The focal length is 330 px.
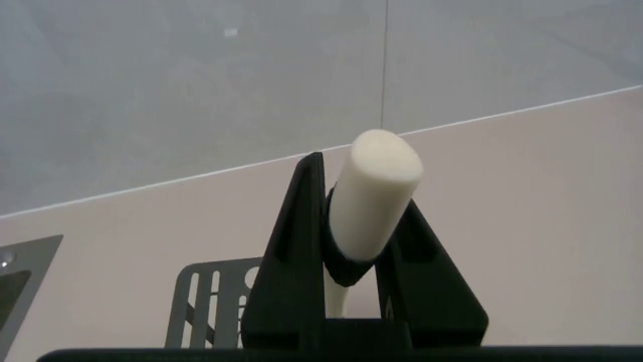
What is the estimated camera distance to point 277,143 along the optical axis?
63.0cm

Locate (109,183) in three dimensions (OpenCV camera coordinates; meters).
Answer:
(-0.387, -0.007, 0.608)

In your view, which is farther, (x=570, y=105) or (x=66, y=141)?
(x=570, y=105)

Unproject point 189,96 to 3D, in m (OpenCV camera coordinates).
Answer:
(-0.207, -0.148, 0.529)

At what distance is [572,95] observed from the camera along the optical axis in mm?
708

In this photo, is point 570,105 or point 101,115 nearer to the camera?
point 101,115

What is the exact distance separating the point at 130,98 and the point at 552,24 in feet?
2.414

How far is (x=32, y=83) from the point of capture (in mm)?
468

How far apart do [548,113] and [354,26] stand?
1.569ft

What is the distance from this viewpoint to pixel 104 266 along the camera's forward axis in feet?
1.660

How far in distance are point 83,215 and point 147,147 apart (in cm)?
17.4

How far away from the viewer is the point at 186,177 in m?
0.634

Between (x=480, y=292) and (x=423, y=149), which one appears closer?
(x=480, y=292)

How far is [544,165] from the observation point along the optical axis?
0.575 meters

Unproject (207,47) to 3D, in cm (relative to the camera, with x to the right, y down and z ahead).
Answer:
(-16.3, -20.7, 48.4)

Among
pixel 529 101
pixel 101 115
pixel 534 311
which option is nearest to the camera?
pixel 534 311

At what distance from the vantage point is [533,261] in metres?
0.441

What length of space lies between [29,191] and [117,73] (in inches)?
11.75

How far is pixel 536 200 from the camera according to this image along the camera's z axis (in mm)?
519

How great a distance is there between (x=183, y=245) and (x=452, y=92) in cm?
56.9

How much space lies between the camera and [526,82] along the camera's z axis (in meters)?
0.666

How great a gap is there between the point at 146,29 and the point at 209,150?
220 mm

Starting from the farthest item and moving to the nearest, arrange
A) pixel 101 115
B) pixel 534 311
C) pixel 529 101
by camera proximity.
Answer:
pixel 529 101 > pixel 101 115 > pixel 534 311
